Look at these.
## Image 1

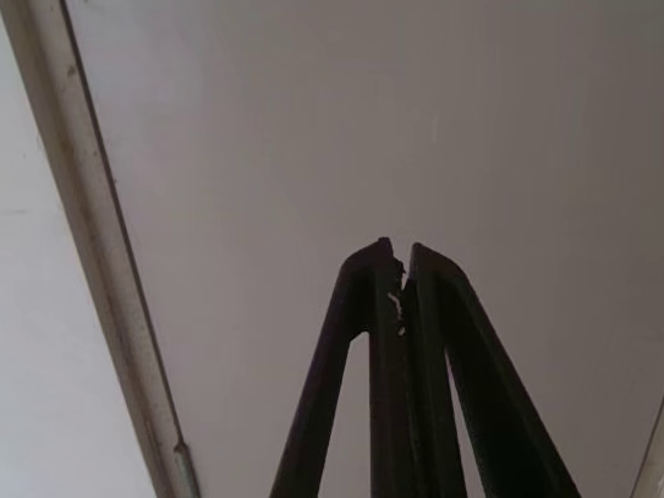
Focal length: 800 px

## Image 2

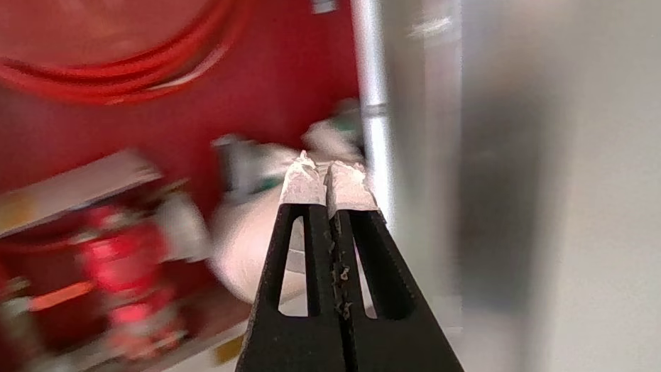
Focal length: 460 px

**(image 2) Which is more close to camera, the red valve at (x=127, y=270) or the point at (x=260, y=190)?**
red valve at (x=127, y=270)

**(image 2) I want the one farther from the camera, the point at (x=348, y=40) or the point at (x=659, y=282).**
point at (x=348, y=40)

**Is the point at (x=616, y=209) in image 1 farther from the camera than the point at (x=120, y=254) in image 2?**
yes

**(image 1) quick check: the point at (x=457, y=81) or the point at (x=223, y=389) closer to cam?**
point at (x=457, y=81)

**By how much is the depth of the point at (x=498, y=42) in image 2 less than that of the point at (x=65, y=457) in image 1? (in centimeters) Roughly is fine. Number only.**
37

